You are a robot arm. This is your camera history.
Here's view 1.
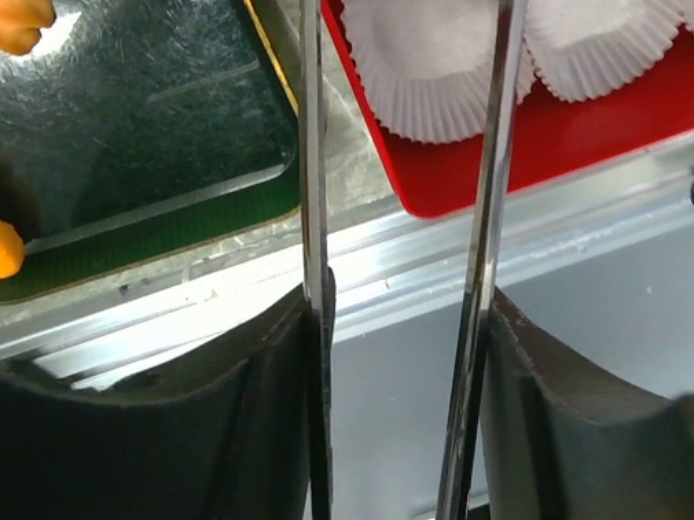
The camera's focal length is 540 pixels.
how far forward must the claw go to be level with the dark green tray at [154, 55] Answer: 9.5 cm.
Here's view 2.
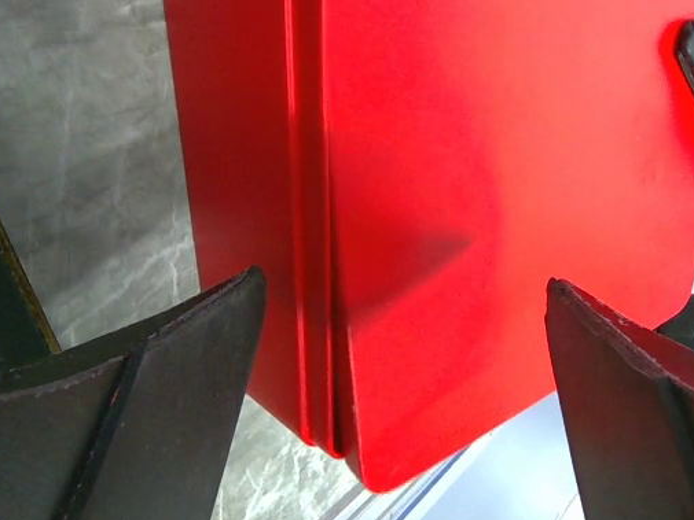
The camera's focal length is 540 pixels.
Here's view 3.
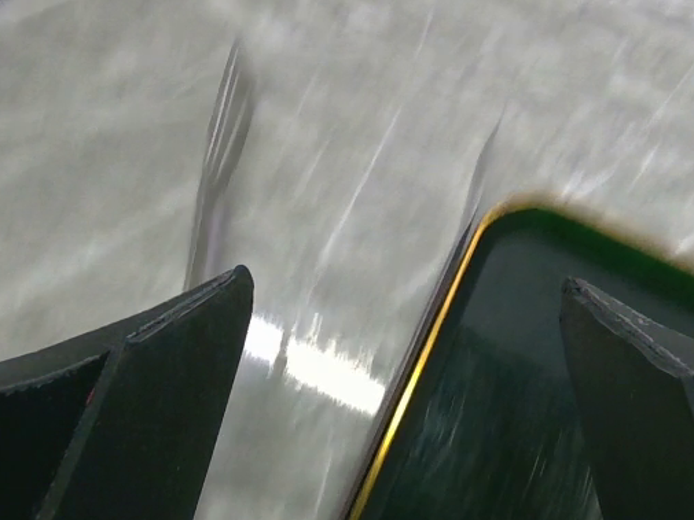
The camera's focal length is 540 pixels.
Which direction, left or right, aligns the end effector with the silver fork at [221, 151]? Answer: Left.
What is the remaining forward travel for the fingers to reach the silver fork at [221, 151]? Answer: 8.9 cm.
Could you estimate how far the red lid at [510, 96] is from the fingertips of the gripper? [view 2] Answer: 6.2 cm.
